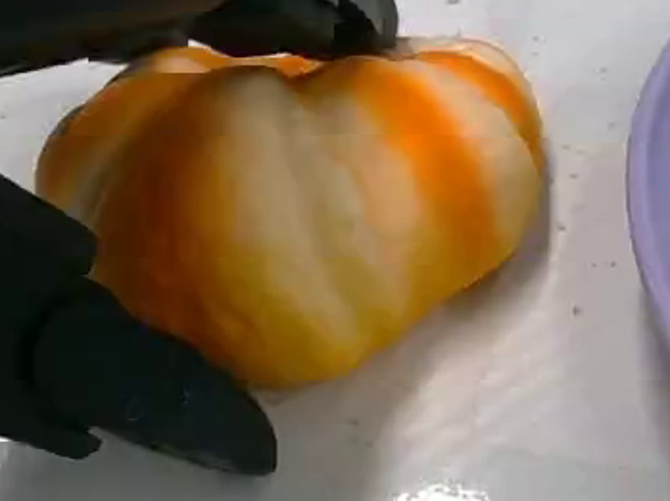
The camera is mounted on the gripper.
Tell me how far it is between the spot at pixel column 373, row 390 and the spot at pixel column 576, row 223. Roughly is fine. Use a full sentence. -> Taking depth into account, the spot at pixel column 373, row 390 and the spot at pixel column 576, row 223 are 0.06 meters apart.
Tell me how far it is between the spot at pixel column 48, row 394 and the spot at pixel column 459, row 215. Roughly is fine. Use a full sentence. -> Taking depth into account, the spot at pixel column 48, row 394 and the spot at pixel column 459, row 215 are 0.08 meters apart.
Tell me how far it is between the spot at pixel column 171, row 298 and the spot at pixel column 594, row 363. Roughly is fine. Use a full sentence. -> Taking depth into account, the spot at pixel column 171, row 298 and the spot at pixel column 594, row 363 are 0.08 meters apart.
